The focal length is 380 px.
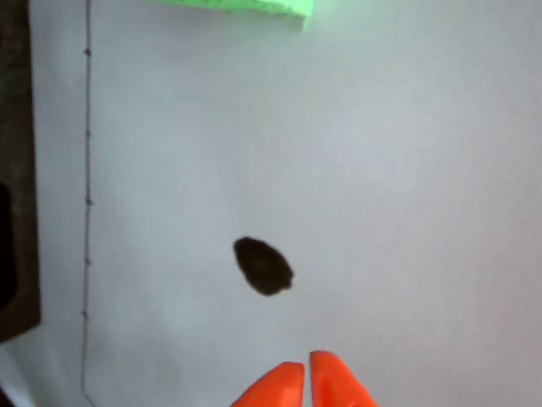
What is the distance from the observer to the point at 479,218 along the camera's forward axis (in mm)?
95

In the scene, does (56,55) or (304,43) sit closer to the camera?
(304,43)

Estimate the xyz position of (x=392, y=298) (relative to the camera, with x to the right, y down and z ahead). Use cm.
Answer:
(3.7, 2.9, 11.4)

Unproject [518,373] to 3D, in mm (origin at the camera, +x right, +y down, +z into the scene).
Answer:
(64, 44, 96)

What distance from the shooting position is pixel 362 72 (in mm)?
106

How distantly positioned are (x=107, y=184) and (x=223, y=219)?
7.9 centimetres

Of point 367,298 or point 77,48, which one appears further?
point 77,48

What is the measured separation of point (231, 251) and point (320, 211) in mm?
46

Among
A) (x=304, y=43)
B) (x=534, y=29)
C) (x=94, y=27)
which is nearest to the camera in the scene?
(x=534, y=29)

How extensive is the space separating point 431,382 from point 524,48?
93 mm

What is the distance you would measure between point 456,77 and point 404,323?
71mm

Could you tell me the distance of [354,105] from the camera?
0.11m

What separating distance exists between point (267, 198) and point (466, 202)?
0.216ft

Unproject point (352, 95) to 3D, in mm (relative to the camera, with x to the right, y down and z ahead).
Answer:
(23, -31, 109)

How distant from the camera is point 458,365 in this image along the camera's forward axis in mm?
106

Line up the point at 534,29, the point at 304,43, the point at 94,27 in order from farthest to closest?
1. the point at 94,27
2. the point at 304,43
3. the point at 534,29

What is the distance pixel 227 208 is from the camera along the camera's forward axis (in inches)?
5.90

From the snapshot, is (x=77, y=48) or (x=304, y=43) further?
(x=77, y=48)

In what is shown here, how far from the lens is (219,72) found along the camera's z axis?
13.8 centimetres

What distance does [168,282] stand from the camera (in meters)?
0.18

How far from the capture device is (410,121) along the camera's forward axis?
100 millimetres

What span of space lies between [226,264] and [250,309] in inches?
0.79

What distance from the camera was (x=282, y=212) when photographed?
13.4 cm
